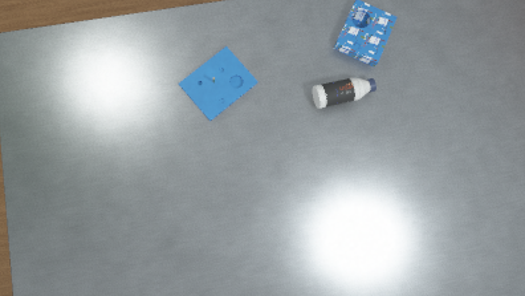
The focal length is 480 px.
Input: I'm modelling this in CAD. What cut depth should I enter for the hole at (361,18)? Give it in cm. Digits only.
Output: 2.5
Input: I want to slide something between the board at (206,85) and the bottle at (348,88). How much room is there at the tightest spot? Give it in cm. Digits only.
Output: 12.3
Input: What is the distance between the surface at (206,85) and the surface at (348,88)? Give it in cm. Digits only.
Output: 31.2
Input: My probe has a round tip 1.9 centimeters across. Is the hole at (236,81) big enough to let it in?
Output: yes
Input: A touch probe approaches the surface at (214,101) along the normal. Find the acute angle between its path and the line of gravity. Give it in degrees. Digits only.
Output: 1
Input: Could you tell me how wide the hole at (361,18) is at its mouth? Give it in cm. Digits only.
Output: 4.5
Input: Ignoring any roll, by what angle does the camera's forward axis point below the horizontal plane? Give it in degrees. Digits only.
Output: 78
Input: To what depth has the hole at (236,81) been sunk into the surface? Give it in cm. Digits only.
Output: 0.7
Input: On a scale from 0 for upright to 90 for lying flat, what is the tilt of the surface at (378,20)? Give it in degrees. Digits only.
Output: 90
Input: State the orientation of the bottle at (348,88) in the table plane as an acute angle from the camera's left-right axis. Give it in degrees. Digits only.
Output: 14
